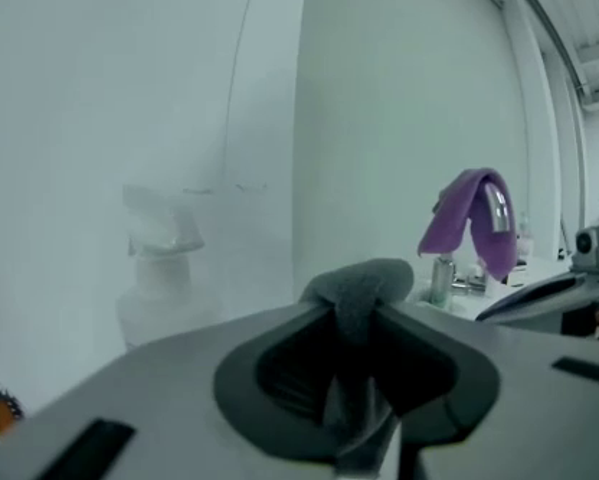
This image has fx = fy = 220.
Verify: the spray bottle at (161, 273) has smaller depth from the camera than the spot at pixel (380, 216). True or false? True.
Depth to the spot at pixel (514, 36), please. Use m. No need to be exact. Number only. 0.58
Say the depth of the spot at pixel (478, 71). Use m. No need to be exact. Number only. 0.58
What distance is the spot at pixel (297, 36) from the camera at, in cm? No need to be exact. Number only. 26
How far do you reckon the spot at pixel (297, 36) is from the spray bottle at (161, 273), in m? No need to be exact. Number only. 0.41
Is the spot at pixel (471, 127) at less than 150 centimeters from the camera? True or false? True.
